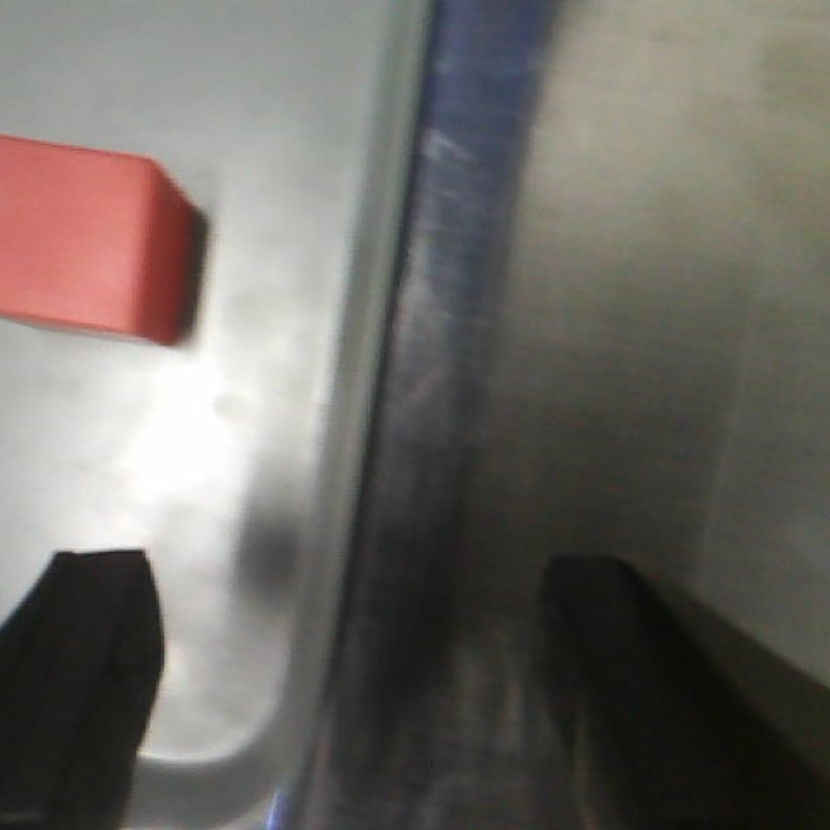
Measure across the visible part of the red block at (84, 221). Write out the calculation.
True span ≈ 3.4 cm
Opposite edges: (69, 325), (95, 151)
Span in the image = sqrt((95 - 69)^2 + (325 - 151)^2) = 176 px
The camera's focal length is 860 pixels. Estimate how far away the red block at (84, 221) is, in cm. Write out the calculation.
Distance = focal length * true span / span in the image = 860 * 3.4 / 176 = 16.6 cm
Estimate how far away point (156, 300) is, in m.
0.179
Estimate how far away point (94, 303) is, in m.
0.165
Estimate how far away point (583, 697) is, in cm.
10.6
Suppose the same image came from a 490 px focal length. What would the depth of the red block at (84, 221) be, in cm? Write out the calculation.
Distance = focal length * true span / span in the image = 490 * 3.4 / 176 = 9.5 cm
